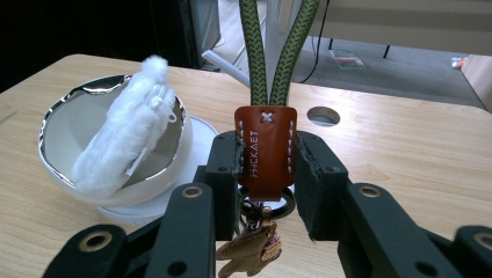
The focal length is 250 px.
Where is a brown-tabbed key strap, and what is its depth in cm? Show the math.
Pixel: (265, 123)
Endpoints: (265, 105), (265, 200)
Apparent span = 200 - 105 = 95 px
Physical span ≈ 3.4 cm
Distance = focal length * physical span / apparent span = 250 * 3.4 / 95 = 8.9 cm
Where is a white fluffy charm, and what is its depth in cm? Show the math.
Pixel: (138, 115)
Endpoints: (82, 194), (167, 80)
Apparent span = sqrt((167 - 82)^2 + (194 - 80)^2) = 142 px
Physical span ≈ 11.0 cm
Distance = focal length * physical span / apparent span = 250 * 11.0 / 142 = 19.4 cm
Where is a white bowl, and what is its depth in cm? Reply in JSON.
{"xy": [74, 119], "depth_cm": 26.3}
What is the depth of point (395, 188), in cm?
29.0
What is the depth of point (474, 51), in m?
1.235
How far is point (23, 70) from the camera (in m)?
0.974
